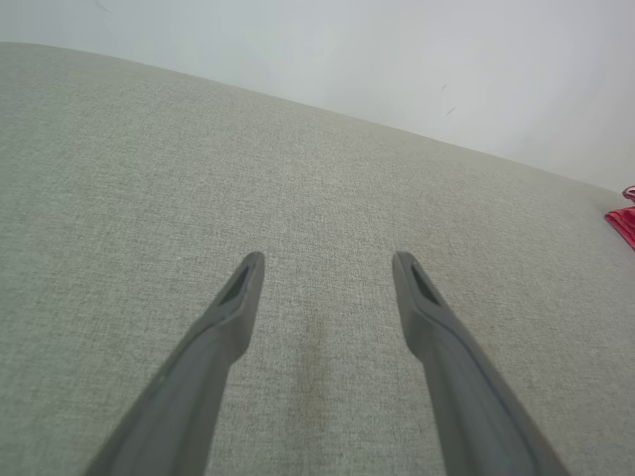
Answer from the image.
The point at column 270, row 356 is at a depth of 141 millimetres.
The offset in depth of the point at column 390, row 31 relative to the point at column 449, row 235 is 231 millimetres.
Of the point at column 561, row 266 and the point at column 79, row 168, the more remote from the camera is the point at column 561, row 266.
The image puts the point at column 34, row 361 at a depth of 118 millimetres.
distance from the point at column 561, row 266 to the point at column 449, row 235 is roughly 103 millimetres
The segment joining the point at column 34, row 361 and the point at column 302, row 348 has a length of 103 millimetres.
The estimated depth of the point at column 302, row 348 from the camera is 148 millimetres.
